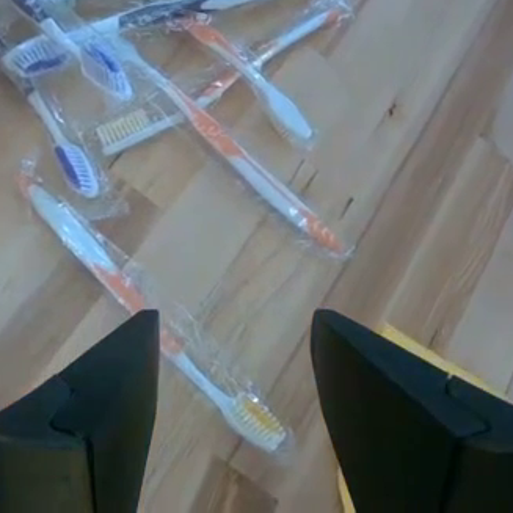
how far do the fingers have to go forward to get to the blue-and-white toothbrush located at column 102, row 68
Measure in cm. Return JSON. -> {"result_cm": 14}
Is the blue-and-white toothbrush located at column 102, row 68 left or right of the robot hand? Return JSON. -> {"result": "left"}
